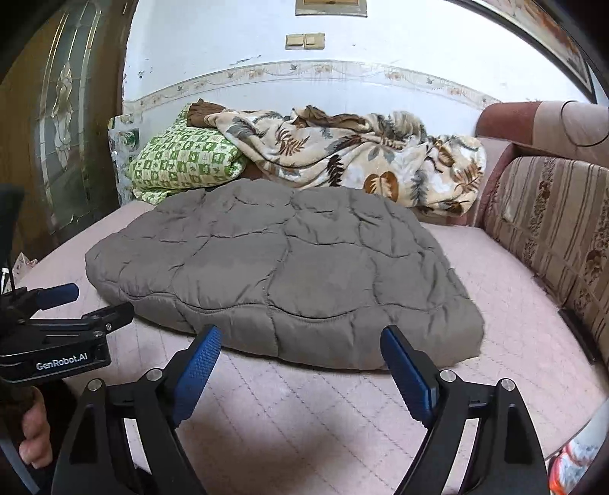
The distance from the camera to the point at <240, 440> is 14.8 centimeters.
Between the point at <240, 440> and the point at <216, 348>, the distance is 11.3 centimeters.
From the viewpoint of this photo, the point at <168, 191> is 73.8 centimeters away.
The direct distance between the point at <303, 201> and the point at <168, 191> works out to 64.8 centimeters.
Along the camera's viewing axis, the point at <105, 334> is 9.8 centimeters out.
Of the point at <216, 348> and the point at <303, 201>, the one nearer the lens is the point at <216, 348>.
